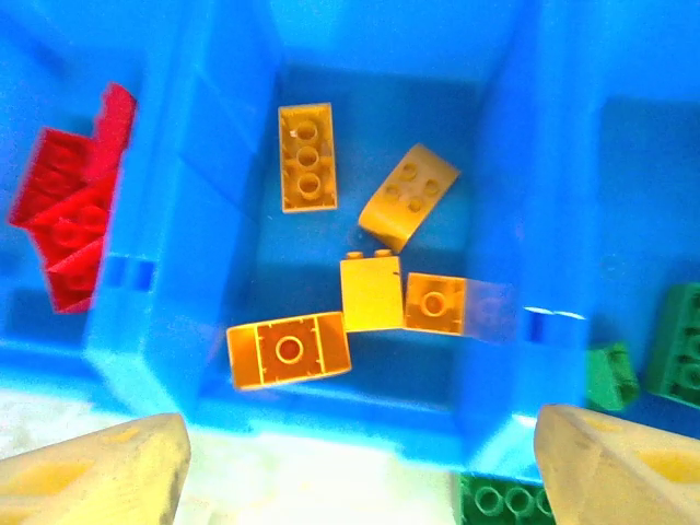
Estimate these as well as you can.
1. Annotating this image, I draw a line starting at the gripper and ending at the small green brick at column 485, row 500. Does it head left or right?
Right.
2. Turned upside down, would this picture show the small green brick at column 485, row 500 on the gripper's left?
Yes.
